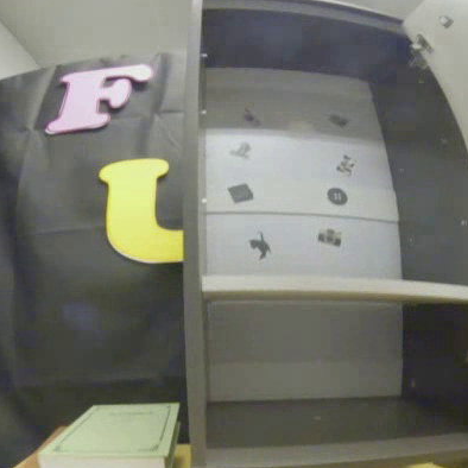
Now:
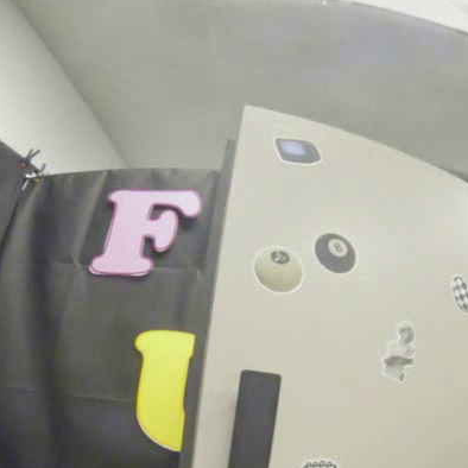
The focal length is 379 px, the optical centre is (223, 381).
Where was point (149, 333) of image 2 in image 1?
[112, 165]
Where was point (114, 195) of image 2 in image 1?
[66, 77]
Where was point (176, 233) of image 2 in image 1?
[130, 93]
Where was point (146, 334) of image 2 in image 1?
[110, 166]
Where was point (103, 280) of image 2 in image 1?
[61, 137]
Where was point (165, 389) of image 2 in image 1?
[136, 206]
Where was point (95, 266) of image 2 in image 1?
[52, 128]
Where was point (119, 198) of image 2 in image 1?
[71, 79]
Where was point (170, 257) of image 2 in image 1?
[125, 111]
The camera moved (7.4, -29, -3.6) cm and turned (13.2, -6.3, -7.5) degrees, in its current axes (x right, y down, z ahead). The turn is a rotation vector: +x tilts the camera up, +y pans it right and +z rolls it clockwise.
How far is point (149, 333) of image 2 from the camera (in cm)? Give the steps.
Same point in image 1: (112, 165)
Lens distortion: too large to triangulate
Depth ≈ 93.9 cm
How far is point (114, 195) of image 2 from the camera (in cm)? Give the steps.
Same point in image 1: (66, 77)
Lens distortion: too large to triangulate
Depth ≈ 105.3 cm
